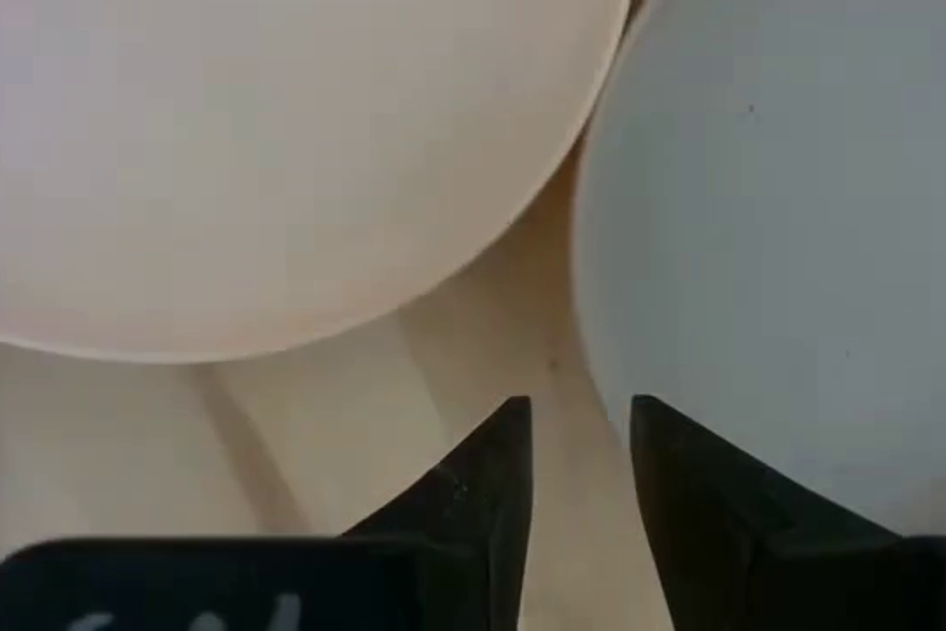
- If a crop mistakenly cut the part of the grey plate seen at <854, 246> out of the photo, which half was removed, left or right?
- right
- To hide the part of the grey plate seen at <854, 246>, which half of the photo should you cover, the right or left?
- right
